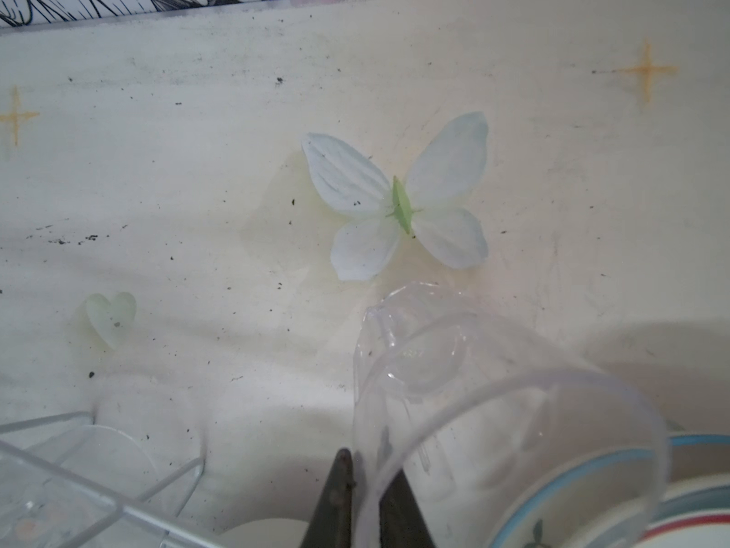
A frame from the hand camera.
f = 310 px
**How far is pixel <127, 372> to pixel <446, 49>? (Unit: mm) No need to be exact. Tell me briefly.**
The 3D distance between pixel <127, 372> and pixel <446, 49> comes to 261 mm.

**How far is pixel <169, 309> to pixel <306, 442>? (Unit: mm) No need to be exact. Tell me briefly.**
The 3D distance between pixel <169, 309> and pixel <306, 442> comes to 111 mm.

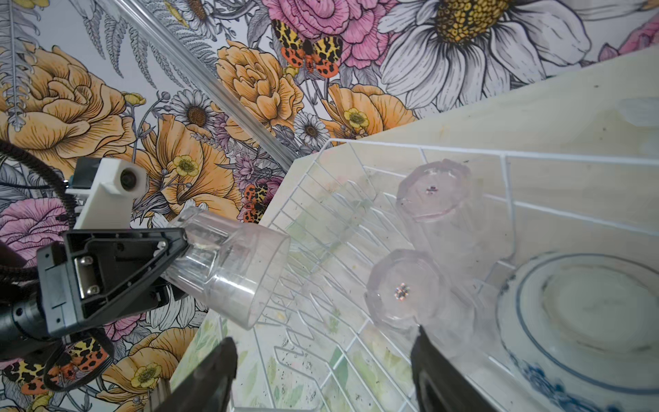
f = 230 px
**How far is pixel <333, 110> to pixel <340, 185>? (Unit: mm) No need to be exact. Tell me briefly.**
The 3D distance between pixel <333, 110> and pixel <340, 185> comes to 192 mm.

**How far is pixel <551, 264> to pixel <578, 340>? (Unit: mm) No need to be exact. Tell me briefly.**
The 3D distance between pixel <551, 264> and pixel <578, 340> comes to 48 mm.

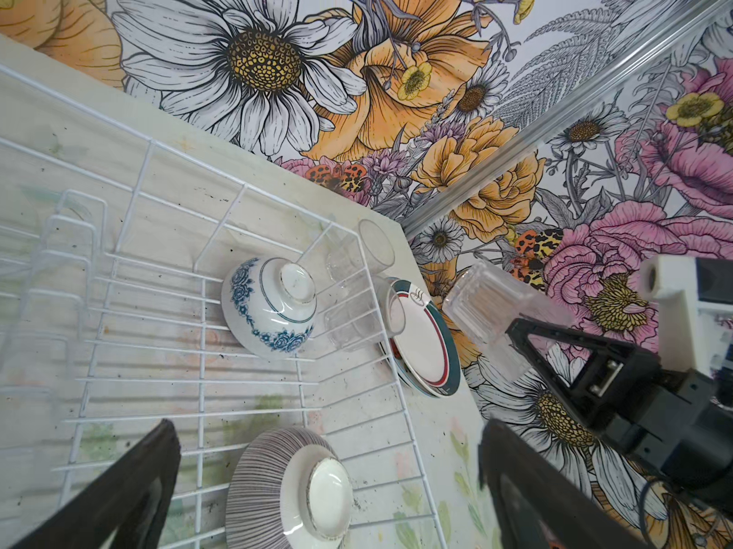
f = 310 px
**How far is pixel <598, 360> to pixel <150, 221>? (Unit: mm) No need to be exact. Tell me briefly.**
The 3D distance between pixel <598, 360> and pixel <150, 221> comes to 428 mm.

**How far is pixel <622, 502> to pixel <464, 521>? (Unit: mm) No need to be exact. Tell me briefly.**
The 3D distance between pixel <622, 502> and pixel <464, 521> comes to 324 mm.

